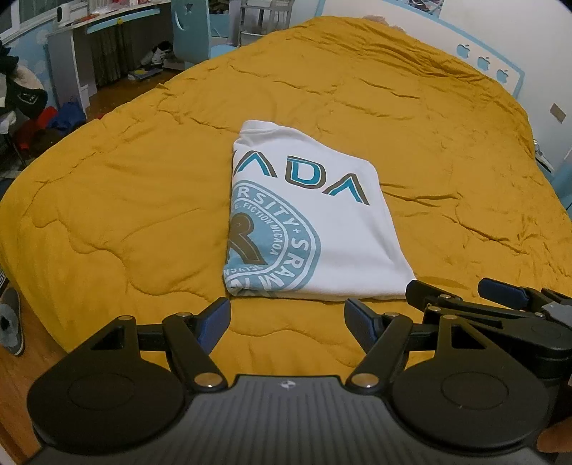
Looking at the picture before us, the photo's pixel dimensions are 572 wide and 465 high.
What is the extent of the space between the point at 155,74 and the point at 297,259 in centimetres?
241.7

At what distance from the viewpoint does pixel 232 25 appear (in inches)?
55.09

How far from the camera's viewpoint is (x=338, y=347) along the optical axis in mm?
258

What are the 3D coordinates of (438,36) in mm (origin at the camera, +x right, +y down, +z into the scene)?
(1063, -1429, 1224)

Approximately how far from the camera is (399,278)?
32.4cm

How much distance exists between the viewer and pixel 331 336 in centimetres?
26.3

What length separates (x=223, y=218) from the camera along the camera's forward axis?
1.098 feet

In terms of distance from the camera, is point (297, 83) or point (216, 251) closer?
point (216, 251)

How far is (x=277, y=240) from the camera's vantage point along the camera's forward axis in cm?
29.5

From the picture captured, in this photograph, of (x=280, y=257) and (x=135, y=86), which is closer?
(x=280, y=257)

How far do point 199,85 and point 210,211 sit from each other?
0.434 m

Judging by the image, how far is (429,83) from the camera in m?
1.151

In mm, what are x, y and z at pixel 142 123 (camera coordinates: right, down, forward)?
(-282, -229, 434)

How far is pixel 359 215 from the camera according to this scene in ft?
1.186

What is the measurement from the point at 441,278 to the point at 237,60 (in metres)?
0.848

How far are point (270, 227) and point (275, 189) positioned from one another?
0.222 feet

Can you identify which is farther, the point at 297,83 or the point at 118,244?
the point at 297,83
